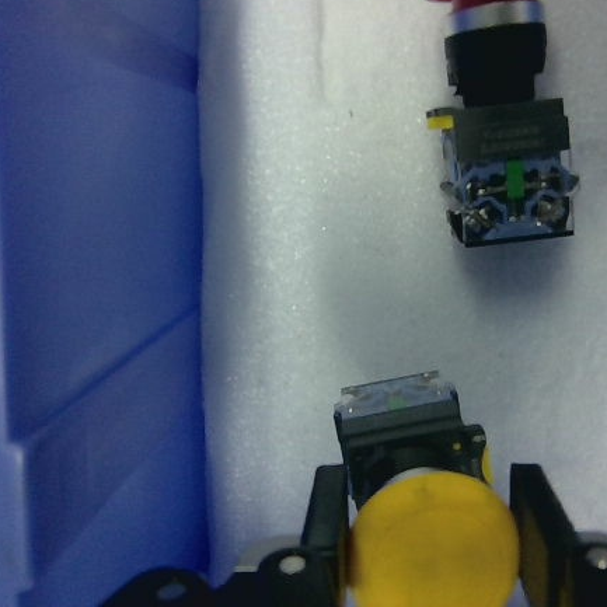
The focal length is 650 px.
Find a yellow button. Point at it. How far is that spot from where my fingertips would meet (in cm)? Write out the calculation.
Where the fingertips would meet: pixel (427, 506), depth ≈ 16.0 cm
Yellow button: pixel (433, 537), depth ≈ 13.4 cm
Ahead = object depth − fingertip depth = 13.4 − 16.0 = -2.6 cm
Right of the fingertips ≈ -0.1 cm
Down from the fingertips ≈ -0.3 cm
Straight-line distance = √(ahead² + right² + down²) = √((-2.6)² + (-0.1)² + (-0.3)²) = 2.6 cm
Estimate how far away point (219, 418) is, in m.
0.228
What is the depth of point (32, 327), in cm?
12.6
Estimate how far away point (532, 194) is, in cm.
18.8
